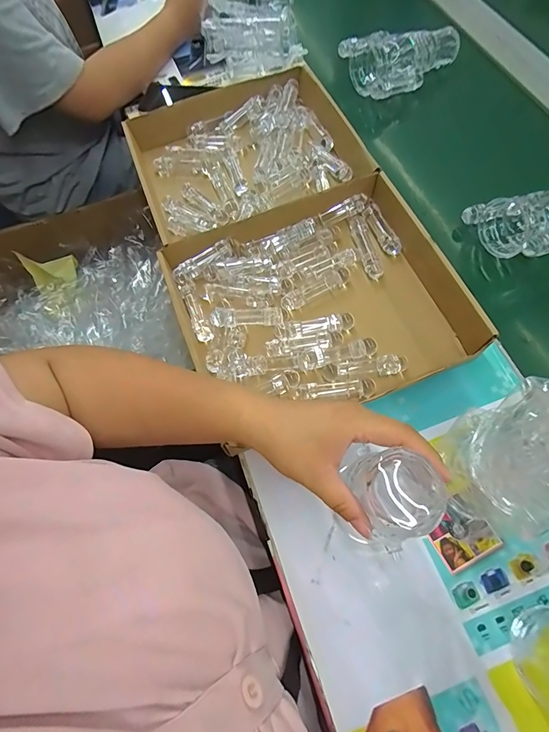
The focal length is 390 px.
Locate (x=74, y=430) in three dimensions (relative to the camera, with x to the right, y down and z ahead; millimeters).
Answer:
(-138, 44, 265)

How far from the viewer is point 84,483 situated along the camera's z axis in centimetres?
22.5

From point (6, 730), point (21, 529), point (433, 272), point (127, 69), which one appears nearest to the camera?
point (6, 730)

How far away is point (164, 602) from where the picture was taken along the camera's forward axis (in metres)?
0.203

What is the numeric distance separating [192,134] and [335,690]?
2.447 feet

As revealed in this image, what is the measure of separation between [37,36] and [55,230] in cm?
29.8

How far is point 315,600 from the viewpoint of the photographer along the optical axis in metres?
0.378

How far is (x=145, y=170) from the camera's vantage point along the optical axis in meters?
0.625

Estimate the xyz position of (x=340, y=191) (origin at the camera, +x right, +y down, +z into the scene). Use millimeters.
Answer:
(88, -232, 514)

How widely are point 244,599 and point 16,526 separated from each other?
0.142m

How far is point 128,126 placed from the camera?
23.59 inches

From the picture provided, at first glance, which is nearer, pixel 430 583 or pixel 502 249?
pixel 430 583

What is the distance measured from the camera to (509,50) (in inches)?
34.42

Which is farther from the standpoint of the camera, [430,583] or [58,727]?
[430,583]

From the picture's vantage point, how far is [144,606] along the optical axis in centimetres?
19.6

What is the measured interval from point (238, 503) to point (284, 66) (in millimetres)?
688

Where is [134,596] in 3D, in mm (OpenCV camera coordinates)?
(-71, 117, 196)

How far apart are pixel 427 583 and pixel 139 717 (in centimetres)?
29.5

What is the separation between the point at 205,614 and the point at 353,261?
0.431m

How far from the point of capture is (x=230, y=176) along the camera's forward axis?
0.606m

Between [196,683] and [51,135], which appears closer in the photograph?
[196,683]

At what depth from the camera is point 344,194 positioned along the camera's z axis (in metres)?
0.518

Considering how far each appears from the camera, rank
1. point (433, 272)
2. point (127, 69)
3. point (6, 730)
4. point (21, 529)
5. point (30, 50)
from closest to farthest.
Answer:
point (6, 730)
point (21, 529)
point (433, 272)
point (30, 50)
point (127, 69)
